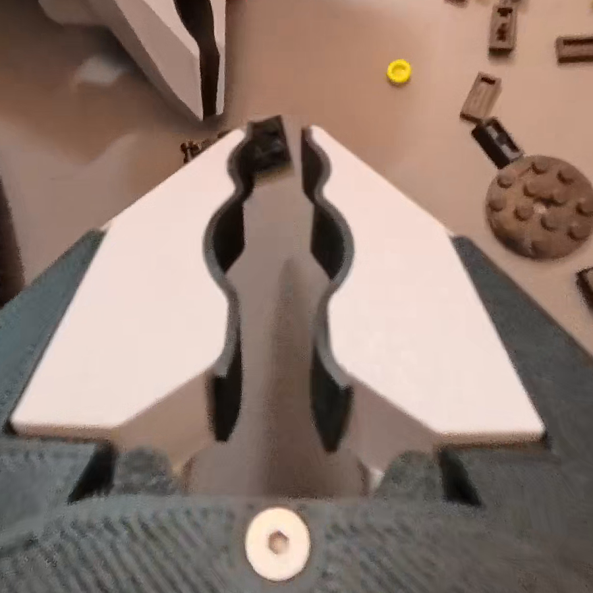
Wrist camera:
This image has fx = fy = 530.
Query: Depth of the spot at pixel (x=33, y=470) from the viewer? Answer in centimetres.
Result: About 6.5 centimetres
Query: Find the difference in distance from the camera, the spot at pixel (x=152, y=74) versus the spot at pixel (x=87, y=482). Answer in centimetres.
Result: About 9.9 centimetres
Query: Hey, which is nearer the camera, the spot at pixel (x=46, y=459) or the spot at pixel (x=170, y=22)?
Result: The spot at pixel (x=46, y=459)
